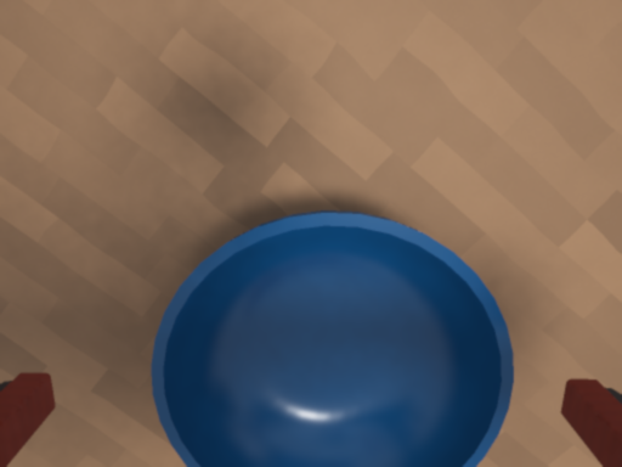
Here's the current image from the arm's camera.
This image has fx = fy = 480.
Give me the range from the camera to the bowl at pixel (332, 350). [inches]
About 5.6 in.
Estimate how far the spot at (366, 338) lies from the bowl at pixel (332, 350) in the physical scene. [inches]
About 0.4 in.
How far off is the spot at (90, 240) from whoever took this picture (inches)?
About 5.4 in.
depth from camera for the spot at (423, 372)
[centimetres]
About 14.1 cm.
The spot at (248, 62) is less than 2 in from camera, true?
No.
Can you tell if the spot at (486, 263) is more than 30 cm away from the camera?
No.
